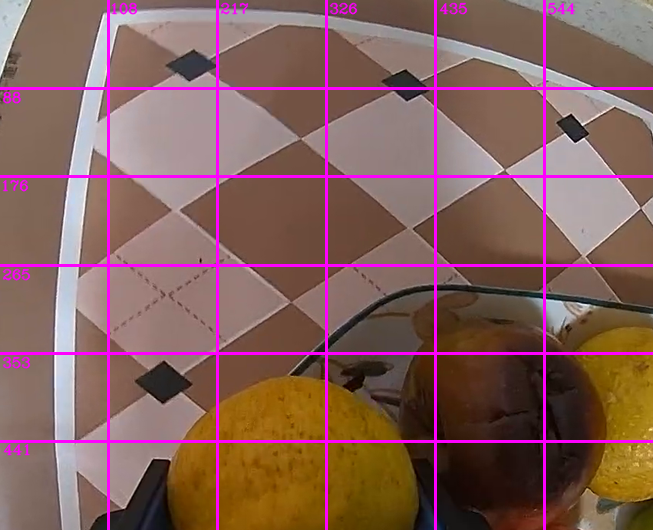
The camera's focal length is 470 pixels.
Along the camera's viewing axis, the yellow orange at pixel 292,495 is 8 centimetres out.
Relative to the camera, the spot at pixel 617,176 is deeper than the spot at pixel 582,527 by 3 centimetres.
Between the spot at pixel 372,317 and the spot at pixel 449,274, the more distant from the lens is the spot at pixel 449,274.
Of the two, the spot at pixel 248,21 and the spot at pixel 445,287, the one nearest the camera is the spot at pixel 445,287.
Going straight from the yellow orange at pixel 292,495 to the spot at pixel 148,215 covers 11 centimetres.
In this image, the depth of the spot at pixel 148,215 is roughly 16 centimetres.
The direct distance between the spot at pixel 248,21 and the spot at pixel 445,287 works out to 13 centimetres.
